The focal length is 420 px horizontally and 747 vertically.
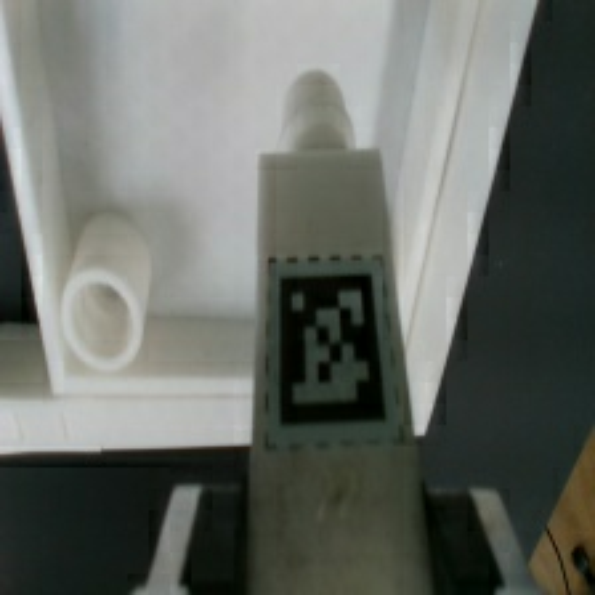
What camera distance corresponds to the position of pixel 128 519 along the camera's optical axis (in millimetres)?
278

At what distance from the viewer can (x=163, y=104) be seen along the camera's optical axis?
17.9 centimetres

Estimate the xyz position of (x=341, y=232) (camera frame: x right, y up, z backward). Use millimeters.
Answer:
(9, 7, -90)

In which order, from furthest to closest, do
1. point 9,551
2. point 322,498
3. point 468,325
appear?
point 9,551, point 468,325, point 322,498

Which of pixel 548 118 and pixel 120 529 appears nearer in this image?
pixel 548 118

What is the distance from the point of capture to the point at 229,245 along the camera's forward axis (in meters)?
0.208

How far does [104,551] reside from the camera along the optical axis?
0.287 meters

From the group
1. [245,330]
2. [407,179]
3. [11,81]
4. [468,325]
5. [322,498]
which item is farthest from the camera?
[468,325]

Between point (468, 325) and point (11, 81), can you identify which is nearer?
point (11, 81)

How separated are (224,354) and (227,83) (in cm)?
7.5

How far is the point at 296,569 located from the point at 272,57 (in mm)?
135

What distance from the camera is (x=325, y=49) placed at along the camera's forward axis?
0.179 meters

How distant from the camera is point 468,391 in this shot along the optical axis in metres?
0.270

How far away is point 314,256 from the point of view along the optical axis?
8.8cm

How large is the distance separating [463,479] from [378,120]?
184mm

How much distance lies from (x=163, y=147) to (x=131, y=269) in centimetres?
3.4

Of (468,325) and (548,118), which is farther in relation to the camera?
(468,325)

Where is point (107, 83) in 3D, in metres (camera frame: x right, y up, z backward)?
(-0.080, 0.048, -0.173)

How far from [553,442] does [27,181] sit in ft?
1.085

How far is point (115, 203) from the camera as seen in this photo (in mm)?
193

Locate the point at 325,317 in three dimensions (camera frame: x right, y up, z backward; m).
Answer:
(0.005, -0.003, -0.084)

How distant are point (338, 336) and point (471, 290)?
0.589ft

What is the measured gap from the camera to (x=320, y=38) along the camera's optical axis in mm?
177
